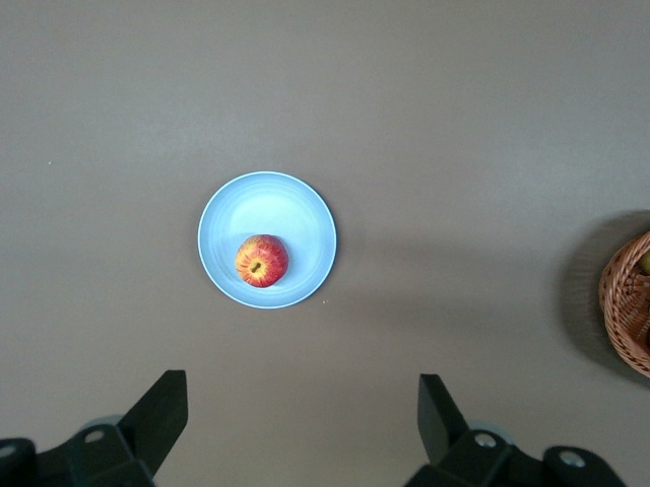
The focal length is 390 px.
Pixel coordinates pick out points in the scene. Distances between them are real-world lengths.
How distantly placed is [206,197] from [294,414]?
0.368 m

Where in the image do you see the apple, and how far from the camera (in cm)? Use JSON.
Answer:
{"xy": [262, 262], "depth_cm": 53.1}

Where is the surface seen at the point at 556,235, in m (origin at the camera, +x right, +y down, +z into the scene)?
(0.340, -0.018, 0.583)

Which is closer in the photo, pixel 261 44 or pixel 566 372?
pixel 261 44

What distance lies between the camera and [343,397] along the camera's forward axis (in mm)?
624

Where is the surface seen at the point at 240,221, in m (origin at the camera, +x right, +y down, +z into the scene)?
(-0.130, -0.039, 0.581)

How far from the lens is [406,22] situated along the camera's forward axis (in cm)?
54.5

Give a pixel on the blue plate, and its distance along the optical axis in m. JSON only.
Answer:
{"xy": [295, 218], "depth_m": 0.579}

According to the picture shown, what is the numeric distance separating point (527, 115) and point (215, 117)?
0.448m

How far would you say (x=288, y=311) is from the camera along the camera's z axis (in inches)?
23.85

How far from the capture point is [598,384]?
24.16 inches

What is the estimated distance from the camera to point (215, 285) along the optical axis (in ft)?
1.974

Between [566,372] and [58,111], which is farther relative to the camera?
[566,372]

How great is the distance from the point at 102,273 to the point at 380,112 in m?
0.484

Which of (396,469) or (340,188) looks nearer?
(340,188)

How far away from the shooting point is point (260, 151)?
1.876 ft

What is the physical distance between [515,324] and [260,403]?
419 millimetres

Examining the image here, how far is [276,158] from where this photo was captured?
1.880ft

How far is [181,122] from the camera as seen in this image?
0.567 m
